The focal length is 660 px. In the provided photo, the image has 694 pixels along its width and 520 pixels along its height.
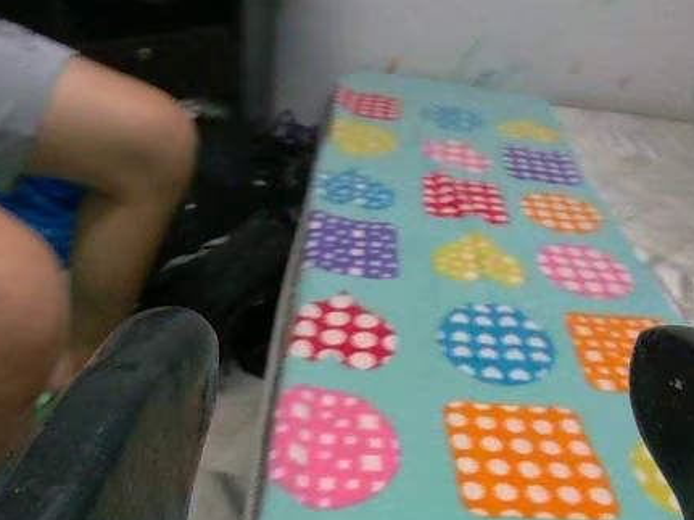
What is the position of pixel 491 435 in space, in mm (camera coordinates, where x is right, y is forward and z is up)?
(129, 568, -156)

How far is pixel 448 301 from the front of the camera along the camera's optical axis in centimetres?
74.5

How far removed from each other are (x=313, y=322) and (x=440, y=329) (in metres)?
0.136

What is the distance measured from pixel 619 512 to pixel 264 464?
0.285 m

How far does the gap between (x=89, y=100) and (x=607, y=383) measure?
63.9 cm

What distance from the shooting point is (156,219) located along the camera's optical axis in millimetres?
836

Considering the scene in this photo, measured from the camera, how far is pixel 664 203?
3.450 feet

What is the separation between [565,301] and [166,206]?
19.67 inches

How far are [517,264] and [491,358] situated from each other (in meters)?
0.205

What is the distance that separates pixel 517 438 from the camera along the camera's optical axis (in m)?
0.566

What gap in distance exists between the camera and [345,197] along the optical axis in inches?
36.63

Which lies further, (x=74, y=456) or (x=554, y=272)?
(x=554, y=272)

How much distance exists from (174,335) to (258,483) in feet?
1.485

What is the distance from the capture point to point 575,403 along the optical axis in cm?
61.6

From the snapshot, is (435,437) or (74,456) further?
(435,437)

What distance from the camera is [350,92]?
1287 millimetres

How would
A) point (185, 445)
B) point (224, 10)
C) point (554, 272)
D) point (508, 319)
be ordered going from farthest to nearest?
1. point (224, 10)
2. point (554, 272)
3. point (508, 319)
4. point (185, 445)

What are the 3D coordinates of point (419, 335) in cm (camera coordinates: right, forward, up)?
(7.8, 68.5, -8.1)

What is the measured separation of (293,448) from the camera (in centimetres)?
52.9

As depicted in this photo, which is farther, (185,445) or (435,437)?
(435,437)

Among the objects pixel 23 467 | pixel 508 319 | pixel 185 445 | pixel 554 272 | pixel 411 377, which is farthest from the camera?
pixel 554 272

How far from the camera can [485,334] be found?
700 millimetres

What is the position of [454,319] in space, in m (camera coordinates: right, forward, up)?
(0.120, 0.715, -0.067)
